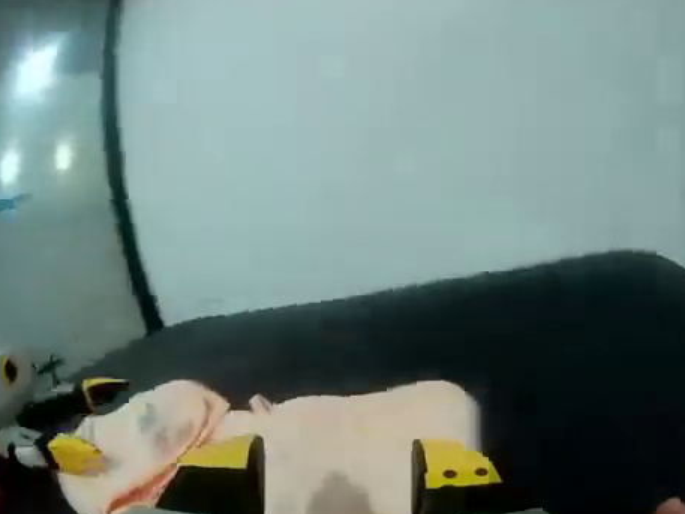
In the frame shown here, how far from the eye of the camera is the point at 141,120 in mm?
759

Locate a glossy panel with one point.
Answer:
(0, 161)

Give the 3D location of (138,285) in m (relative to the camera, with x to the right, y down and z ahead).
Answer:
(-0.670, 0.075, 0.886)

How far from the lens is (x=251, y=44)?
559 mm

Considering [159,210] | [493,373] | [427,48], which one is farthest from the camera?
[159,210]

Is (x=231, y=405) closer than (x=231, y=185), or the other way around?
(x=231, y=405)

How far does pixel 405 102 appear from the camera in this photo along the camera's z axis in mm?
477

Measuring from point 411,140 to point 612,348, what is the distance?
1.384 feet

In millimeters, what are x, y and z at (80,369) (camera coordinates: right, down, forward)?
(-786, 303, 657)

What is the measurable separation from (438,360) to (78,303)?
0.987 m

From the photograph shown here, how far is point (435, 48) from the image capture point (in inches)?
16.87

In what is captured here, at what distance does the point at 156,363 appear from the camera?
1.656ft

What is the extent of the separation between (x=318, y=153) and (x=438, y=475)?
0.559 m

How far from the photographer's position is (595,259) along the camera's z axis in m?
0.364

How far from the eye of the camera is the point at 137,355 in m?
0.617

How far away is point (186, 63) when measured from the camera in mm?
641

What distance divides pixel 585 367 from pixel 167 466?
31.7 cm

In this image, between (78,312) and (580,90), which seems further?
(78,312)
